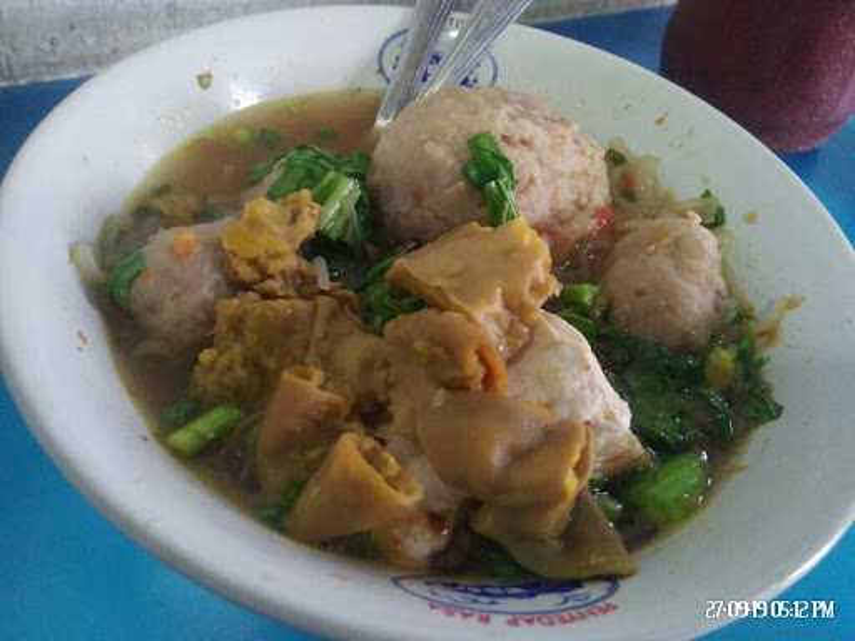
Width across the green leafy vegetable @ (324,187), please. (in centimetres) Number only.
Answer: 2.8
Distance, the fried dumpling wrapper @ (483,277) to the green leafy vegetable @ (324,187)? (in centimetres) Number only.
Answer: 6.3
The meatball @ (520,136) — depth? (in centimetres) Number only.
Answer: 34.4
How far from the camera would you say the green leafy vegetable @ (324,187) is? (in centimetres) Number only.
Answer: 34.2
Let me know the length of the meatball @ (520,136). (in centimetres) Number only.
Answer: 5.8
